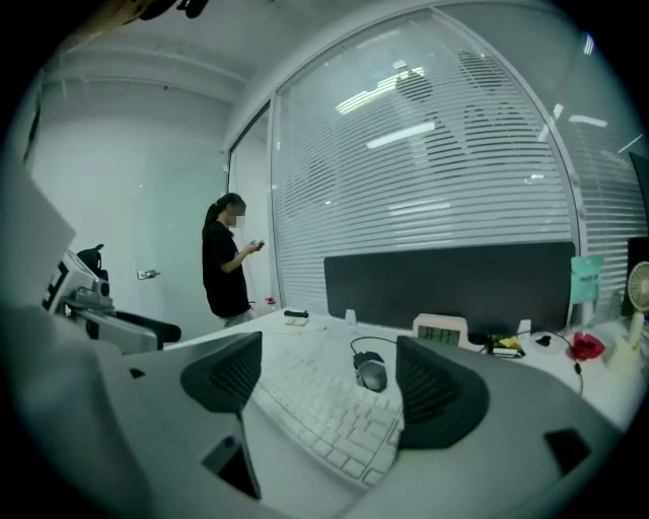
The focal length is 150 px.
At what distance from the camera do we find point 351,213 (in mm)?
568

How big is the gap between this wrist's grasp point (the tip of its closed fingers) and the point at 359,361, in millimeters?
262

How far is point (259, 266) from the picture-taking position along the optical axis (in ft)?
6.436

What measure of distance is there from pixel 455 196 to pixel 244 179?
90.84 inches

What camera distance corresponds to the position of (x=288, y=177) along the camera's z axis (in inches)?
30.66

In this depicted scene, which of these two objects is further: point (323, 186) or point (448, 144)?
point (323, 186)

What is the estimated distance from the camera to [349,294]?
527 mm

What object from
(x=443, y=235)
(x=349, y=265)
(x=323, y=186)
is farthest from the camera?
(x=323, y=186)

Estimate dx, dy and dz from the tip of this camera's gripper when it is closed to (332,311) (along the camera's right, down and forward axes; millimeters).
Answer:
(32, 146, 473)

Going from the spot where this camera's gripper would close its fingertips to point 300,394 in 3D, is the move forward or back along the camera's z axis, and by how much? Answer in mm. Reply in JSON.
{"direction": "forward", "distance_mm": 108}

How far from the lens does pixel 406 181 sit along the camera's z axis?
0.436 m

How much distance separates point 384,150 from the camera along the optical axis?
0.466 m

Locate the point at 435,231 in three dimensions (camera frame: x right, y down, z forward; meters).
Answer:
(0.327, -0.087, 0.396)

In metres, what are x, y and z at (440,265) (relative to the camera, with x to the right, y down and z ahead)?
(0.300, 0.011, 0.345)

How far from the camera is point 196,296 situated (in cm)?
121.0

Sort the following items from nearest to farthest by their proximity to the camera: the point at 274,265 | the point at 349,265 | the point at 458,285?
the point at 458,285 < the point at 349,265 < the point at 274,265

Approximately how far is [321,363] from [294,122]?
3.910 feet

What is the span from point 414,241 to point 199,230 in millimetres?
1744

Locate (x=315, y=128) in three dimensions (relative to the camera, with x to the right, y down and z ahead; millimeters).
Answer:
(-51, -690, 648)

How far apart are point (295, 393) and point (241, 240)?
6.353 ft

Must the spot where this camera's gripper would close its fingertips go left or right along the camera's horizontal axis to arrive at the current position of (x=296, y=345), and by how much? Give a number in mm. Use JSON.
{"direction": "left", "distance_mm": 81}

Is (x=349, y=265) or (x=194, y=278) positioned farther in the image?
(x=194, y=278)

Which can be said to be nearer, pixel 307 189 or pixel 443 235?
pixel 443 235

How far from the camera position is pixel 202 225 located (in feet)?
4.149

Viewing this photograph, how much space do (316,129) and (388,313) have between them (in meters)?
0.901

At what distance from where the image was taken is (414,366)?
6.6 cm

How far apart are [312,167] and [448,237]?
64.2 cm
